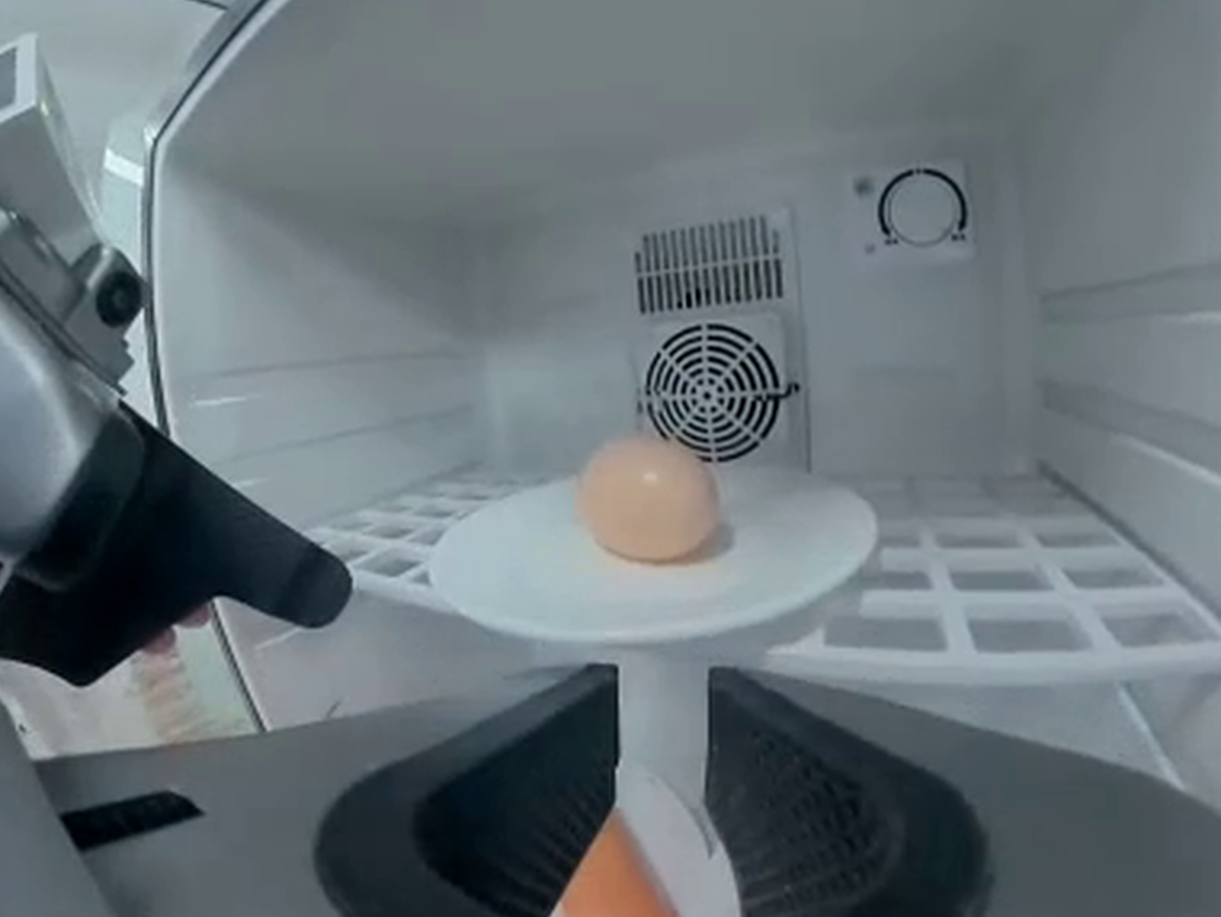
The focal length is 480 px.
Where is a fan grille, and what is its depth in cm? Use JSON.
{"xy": [706, 389], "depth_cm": 27.0}
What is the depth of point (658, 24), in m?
0.13
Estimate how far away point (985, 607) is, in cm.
10.9
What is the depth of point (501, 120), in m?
0.18
